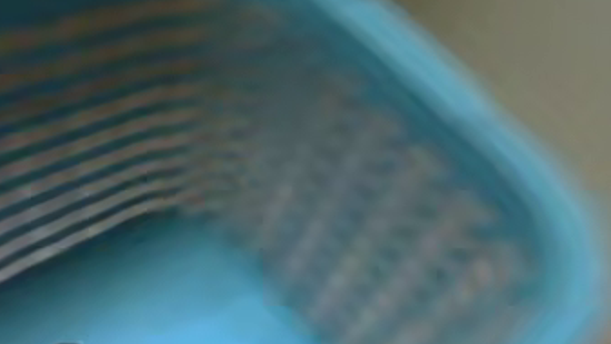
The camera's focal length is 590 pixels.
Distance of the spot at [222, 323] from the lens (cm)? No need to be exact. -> Its depth is about 44cm.
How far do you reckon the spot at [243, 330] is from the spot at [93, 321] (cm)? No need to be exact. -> About 10cm.
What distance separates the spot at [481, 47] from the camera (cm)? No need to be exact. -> I'd say 70cm.
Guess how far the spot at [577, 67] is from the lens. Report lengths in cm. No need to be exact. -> Close to 61cm.
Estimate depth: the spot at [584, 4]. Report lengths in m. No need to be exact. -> I'd estimate 0.58m.
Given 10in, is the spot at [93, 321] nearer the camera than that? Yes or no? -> no
